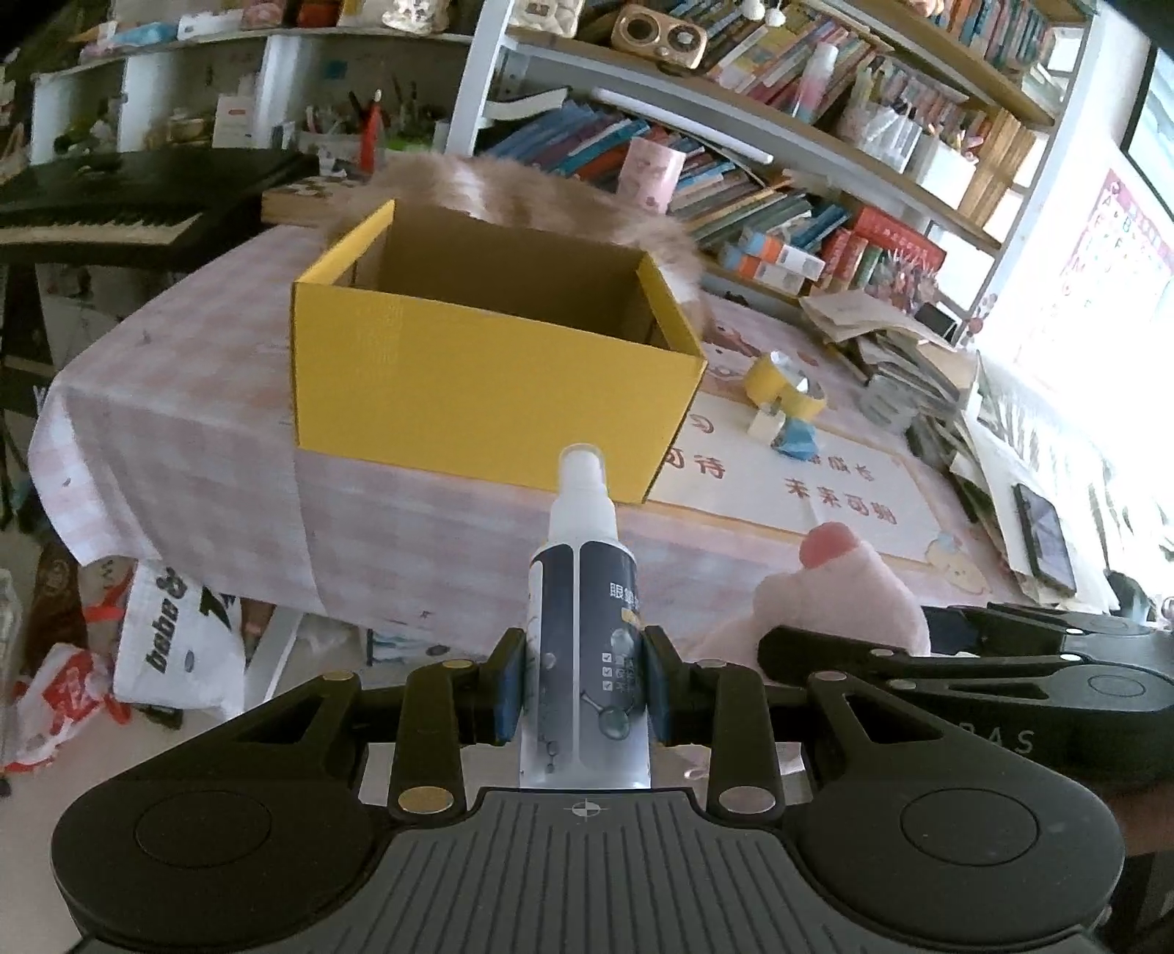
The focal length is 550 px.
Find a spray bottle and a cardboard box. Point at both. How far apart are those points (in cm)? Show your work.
Spray bottle: at (585, 723), depth ≈ 11.3 cm
Cardboard box: at (450, 343), depth ≈ 27.5 cm
Offset across the image ≈ 15.2 cm
Depth offset = 27.5 − 11.3 = 16.2 cm
Straight-line distance = √(offset across the image² + depth offset²) = √(15.2² + 16.2²) = 22.2 cm
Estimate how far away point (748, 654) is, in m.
0.177
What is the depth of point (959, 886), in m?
0.037
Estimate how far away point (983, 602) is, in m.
0.428
